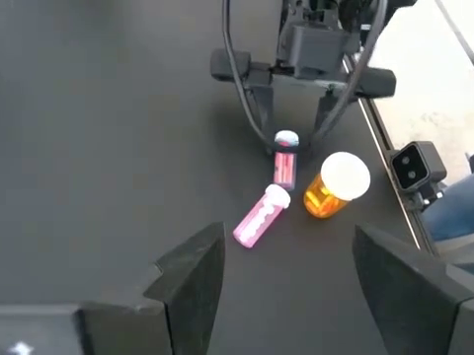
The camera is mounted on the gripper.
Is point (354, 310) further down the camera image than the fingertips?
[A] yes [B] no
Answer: A
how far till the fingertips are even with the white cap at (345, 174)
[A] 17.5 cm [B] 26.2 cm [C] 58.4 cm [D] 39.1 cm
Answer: A
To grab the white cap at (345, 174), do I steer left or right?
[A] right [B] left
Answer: A
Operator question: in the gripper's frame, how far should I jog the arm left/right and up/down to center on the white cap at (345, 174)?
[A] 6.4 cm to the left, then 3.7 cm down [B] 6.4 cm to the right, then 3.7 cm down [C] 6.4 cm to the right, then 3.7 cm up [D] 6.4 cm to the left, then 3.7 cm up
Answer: B
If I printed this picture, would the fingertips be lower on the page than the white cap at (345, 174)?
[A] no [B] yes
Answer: B
